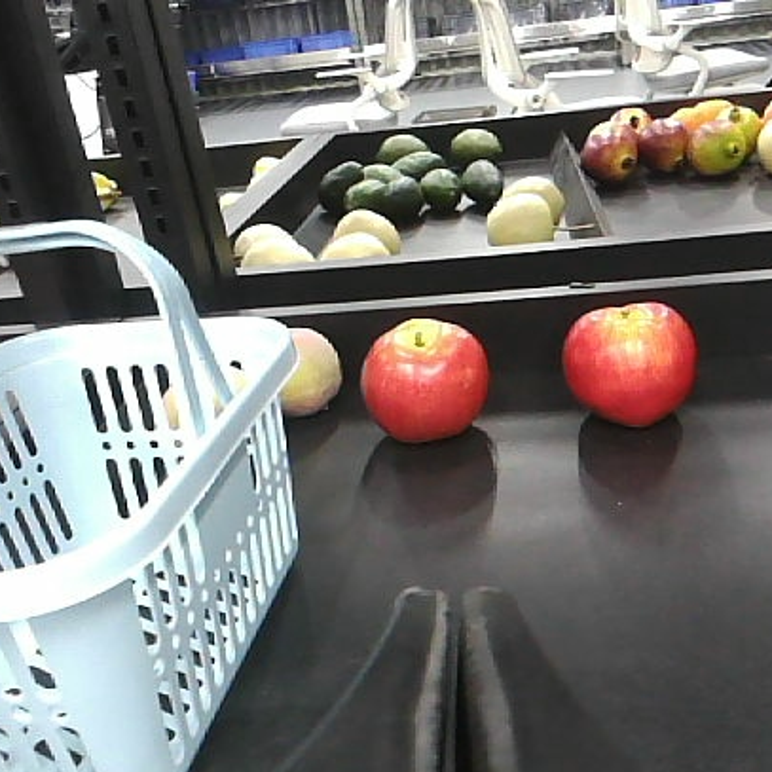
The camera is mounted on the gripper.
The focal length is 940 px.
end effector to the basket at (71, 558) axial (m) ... 0.205
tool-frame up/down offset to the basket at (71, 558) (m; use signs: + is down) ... 0.097
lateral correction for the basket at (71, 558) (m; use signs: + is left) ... 0.136
